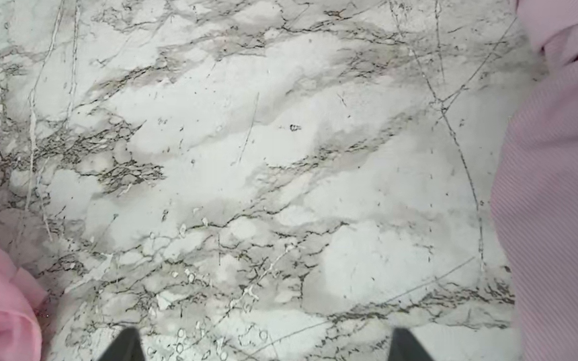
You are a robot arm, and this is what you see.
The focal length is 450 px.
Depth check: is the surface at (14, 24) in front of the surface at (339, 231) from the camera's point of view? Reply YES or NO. NO
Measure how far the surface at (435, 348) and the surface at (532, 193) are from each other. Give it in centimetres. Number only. 9.3
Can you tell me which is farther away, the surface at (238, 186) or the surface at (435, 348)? surface at (238, 186)
